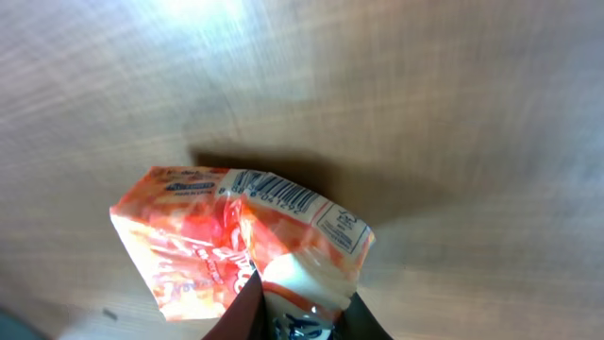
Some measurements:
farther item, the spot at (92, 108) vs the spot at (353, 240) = The spot at (92, 108).
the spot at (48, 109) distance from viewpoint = 4.4 in.
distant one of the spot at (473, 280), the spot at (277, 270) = The spot at (473, 280).
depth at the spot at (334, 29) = 2.6 in.
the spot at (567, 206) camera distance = 3.0 in.
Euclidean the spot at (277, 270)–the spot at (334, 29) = 2.2 in.
